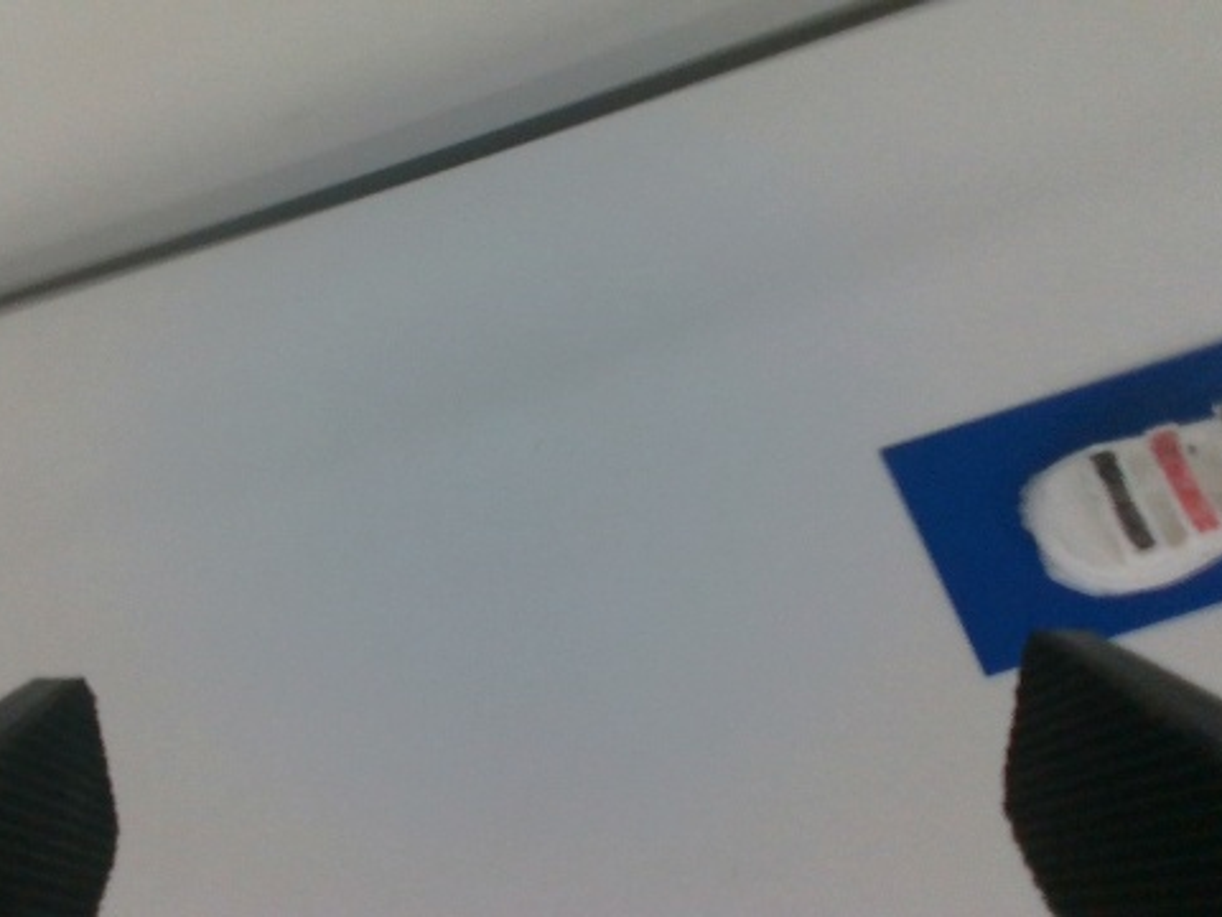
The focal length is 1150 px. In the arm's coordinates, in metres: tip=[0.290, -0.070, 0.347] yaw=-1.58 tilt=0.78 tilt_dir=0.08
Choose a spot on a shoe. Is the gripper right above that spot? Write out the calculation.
Shoe: at (1185, 497)
Spot straight below the gripper: (625, 886)
Gap right in the image: about 0.217 m
Gap up in the image: about 0.125 m
Image right, in the arm's axes = (cos(yaw), sin(yaw)) = (cos(-1.58), sin(-1.58)) = (-0.009, -1.000)
Image up, in the arm's axes = (-sin(yaw), cos(yaw)) = (1.000, -0.009)
Move = gap right * image right + gap up * image up = 0.217 * (-0.009, -1.000) + 0.125 * (1.000, -0.009) = (0.123, -0.218) m
New position = tip + move = (0.290, -0.070) + (0.123, -0.218) = (0.413, -0.288) m
Distance to move = sqrt(0.123^2 + (-0.218)^2) = 0.250 m
Lined up (within 0.02 m)? 0.250 >= 0.02, so no
